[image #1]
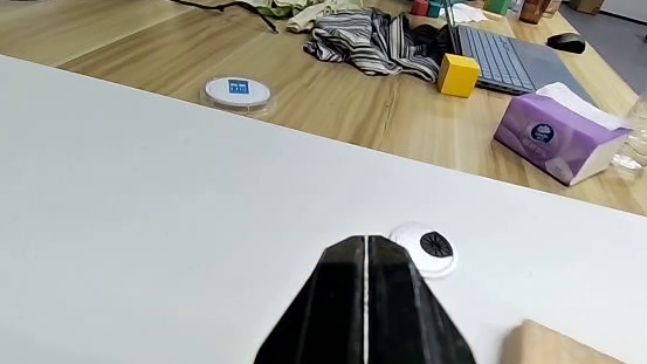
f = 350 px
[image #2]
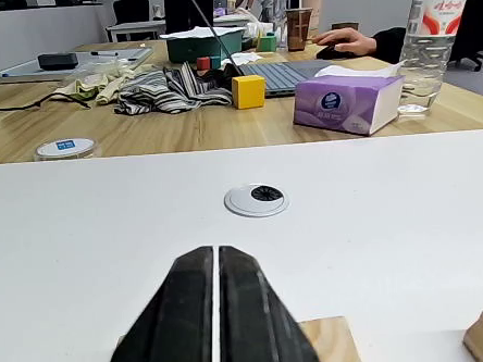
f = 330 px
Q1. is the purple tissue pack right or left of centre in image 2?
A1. Right

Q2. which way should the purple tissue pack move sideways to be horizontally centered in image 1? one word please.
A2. Left

